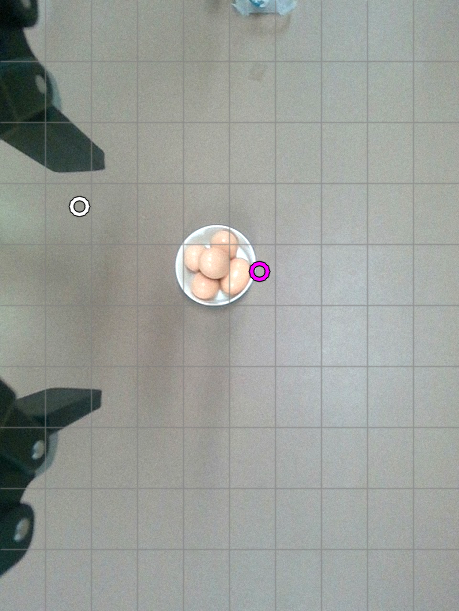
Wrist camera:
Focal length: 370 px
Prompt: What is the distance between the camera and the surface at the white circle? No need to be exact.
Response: 64 cm.

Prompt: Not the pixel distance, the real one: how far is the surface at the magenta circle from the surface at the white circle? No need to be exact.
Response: 34 cm.

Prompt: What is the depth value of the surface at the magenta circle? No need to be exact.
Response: 58 cm.

